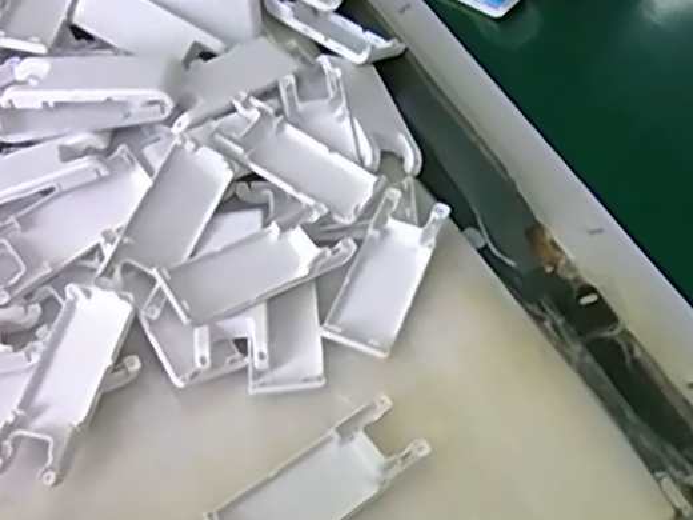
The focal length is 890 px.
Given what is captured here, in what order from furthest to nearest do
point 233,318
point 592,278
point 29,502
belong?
point 592,278 → point 233,318 → point 29,502

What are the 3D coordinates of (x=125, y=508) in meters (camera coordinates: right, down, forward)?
(-0.104, 0.117, 0.418)

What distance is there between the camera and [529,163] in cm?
55.8

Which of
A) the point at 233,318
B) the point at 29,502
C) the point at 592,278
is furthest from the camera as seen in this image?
the point at 592,278

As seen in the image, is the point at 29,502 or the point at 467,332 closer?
the point at 29,502

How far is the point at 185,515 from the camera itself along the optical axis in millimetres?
415

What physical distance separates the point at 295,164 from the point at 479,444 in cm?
19.2

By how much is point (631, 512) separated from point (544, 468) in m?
0.044

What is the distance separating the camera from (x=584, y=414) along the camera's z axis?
0.455 meters

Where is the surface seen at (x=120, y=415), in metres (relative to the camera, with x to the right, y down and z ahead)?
(-0.113, 0.078, 0.446)

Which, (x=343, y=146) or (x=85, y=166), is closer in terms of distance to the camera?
(x=85, y=166)

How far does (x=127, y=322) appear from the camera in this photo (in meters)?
0.456

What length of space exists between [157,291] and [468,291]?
16.6 cm

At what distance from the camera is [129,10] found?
23.05 inches

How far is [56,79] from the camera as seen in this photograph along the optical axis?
0.528m

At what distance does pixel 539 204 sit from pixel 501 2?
0.656 feet

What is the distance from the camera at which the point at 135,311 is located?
460 millimetres

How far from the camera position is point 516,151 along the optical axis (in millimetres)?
561

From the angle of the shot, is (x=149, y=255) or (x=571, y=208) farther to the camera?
(x=571, y=208)

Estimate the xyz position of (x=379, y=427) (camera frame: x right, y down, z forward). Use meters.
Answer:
(0.016, 0.082, 0.437)

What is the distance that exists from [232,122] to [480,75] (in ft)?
0.601

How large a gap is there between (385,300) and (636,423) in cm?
14.3

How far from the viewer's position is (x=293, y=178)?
20.30 inches
